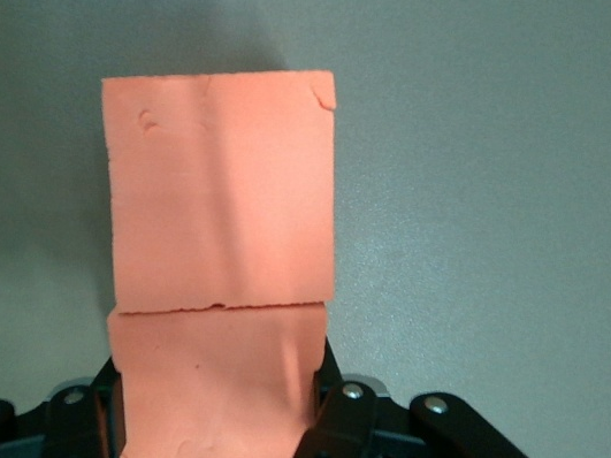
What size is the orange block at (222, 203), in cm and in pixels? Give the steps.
True size ≈ 5.9 cm
Opposite edges: (217, 75), (226, 305)
Size in the image = sqrt((226 - 217)^2 + (305 - 75)^2) = 230 px
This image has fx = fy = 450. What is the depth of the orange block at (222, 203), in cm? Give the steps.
Depth = focal length * true size / size in the image = 450 * 5.9 / 230 = 11.5 cm
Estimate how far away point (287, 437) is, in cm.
12.3
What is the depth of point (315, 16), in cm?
16.8
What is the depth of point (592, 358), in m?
0.189
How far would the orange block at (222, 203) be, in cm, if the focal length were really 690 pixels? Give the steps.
Depth = focal length * true size / size in the image = 690 * 5.9 / 230 = 17.7 cm
